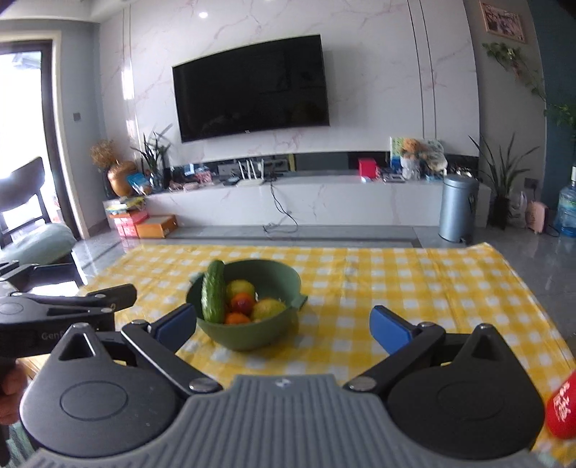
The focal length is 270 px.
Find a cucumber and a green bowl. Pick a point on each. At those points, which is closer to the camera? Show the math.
Cucumber: pixel (212, 299), depth: about 40.1 cm
Green bowl: pixel (274, 280), depth: about 51.6 cm
Comparison: 40.1 < 51.6
Closer to the camera: cucumber
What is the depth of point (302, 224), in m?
1.932
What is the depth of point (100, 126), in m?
2.226
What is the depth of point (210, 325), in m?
0.365
